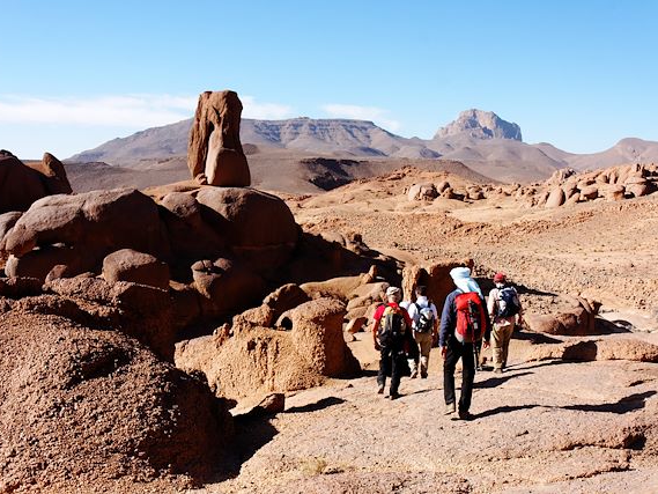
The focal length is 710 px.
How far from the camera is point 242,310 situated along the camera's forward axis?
18.4 meters

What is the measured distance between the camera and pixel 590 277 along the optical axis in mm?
25760

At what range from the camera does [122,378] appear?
666 cm

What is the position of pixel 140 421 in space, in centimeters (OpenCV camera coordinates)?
(-169, 157, 633)

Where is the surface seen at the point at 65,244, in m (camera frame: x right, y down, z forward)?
(-6.71, -0.06, 17.90)

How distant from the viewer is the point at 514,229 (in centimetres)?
3654

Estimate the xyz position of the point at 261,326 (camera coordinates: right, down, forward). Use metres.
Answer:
(-1.15, 1.37, 12.14)

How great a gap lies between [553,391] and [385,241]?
89.2 ft

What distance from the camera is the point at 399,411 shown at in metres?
7.96

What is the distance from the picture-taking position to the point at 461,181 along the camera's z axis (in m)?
58.4

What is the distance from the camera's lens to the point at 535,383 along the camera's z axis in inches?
349

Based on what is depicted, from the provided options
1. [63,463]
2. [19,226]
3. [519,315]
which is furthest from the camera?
[19,226]

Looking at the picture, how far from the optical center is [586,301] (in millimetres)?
19484

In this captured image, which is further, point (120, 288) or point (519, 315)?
point (519, 315)

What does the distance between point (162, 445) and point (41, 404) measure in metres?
1.16

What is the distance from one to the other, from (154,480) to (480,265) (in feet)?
74.3

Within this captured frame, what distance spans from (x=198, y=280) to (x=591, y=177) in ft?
136

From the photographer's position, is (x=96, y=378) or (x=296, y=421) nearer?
(x=96, y=378)

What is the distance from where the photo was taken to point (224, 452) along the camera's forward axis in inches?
273

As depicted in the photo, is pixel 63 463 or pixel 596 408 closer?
pixel 63 463

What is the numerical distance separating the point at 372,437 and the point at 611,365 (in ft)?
14.1

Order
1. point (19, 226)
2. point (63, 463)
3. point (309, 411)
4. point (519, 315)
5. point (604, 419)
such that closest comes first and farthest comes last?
1. point (63, 463)
2. point (604, 419)
3. point (309, 411)
4. point (519, 315)
5. point (19, 226)

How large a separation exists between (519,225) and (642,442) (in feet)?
103
